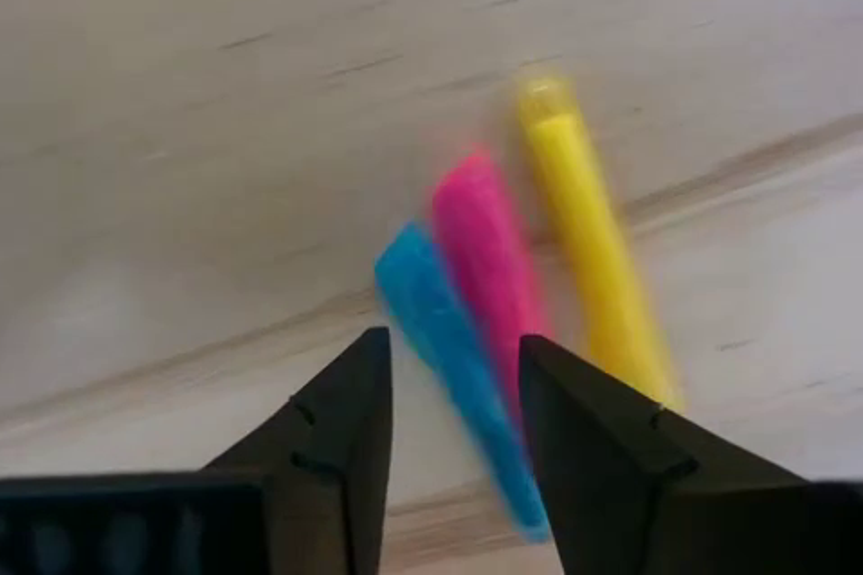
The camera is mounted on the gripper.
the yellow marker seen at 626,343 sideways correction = right by 3.6 centimeters
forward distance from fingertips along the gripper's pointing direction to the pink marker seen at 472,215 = 1.3 centimeters
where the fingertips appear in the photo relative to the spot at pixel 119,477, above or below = above
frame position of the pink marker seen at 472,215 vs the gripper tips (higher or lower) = higher
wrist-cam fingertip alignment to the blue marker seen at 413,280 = left by 0.9 centimeters and up by 1.0 centimeters
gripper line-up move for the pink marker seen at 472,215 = right by 0.2 centimeters and up by 2.4 centimeters
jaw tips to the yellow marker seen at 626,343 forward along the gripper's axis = 1.3 centimeters
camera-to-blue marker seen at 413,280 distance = 11.9 centimeters
